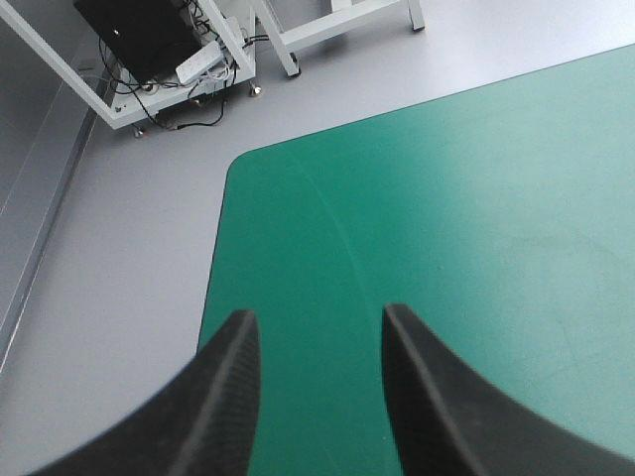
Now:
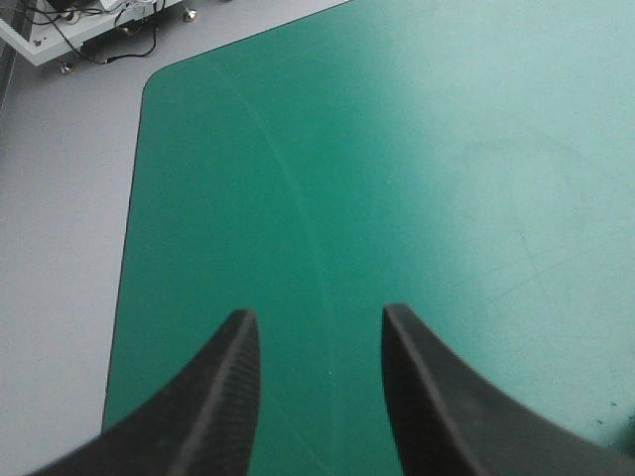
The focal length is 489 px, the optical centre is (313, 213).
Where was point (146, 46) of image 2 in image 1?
[213, 116]
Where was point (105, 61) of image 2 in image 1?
[175, 128]
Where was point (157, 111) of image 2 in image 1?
[238, 188]
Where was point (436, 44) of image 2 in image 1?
[486, 148]
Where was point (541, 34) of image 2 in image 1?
[582, 147]
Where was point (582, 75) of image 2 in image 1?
[619, 186]
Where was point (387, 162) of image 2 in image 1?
[440, 248]
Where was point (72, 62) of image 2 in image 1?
[146, 127]
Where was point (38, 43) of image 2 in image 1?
[118, 109]
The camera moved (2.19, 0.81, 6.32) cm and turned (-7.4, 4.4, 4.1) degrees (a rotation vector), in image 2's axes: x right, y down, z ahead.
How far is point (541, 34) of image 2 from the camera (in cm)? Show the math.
Match in image 1: (582, 147)
Lens distortion: small
Without the rotation = (582, 147) rotated by (7.4, -4.4, -4.1) degrees = (534, 67)
Disparity in y = 67 - 34 = 33 px
Pixels from centre = 67 - 213 = -146 px
Depth = (focal length * move down - pixels from centre * move ahead) / disparity = (489 * 0.81 - (-146) * 6.32) / 33 = (396.09 - (-922.72)) / 33 = 1318.81 / 33 = 40.0 cm
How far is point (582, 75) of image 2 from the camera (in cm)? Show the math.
Match in image 1: (619, 186)
Lens distortion: small
Without the rotation = (619, 186) rotated by (7.4, -4.4, -4.1) degrees = (569, 104)
Disparity in y = 104 - 75 = 29 px
Pixels from centre = 104 - 213 = -109 px
Depth = (focal length * move down - pixels from centre * move ahead) / disparity = (489 * 0.81 - (-109) * 6.32) / 29 = (396.09 - (-688.88)) / 29 = 1084.97 / 29 = 37.4 cm
